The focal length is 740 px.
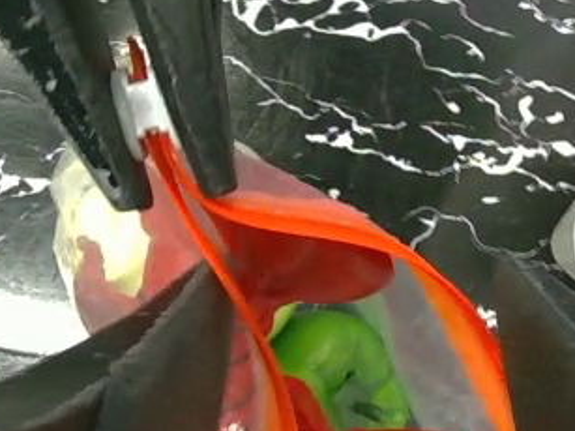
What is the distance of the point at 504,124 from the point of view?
433 millimetres

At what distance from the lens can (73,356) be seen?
99mm

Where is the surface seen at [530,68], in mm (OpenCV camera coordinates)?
(151, -91, 438)

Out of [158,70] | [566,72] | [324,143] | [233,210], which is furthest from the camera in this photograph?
[566,72]

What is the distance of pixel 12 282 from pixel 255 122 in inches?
5.80

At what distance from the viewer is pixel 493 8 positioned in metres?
0.437

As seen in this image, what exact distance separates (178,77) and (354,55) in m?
0.324

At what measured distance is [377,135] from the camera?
0.419m

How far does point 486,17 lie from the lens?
0.435 meters

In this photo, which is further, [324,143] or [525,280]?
[324,143]

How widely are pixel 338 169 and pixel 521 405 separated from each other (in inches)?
11.83

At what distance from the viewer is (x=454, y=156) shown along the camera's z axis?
1.398 feet

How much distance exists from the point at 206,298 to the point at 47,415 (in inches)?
1.98

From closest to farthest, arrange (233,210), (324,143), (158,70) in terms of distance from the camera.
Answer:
(158,70) < (233,210) < (324,143)

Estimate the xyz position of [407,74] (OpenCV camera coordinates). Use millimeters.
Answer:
(71, -83, 424)

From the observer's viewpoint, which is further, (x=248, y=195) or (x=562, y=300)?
(x=248, y=195)

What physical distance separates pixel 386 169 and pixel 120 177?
309 mm

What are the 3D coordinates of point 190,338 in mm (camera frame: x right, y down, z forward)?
(-14, 18, 112)

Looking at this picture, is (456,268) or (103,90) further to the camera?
(456,268)

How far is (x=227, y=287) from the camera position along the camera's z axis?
0.135 metres

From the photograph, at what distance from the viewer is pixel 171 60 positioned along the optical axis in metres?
0.107

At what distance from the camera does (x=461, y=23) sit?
0.432m
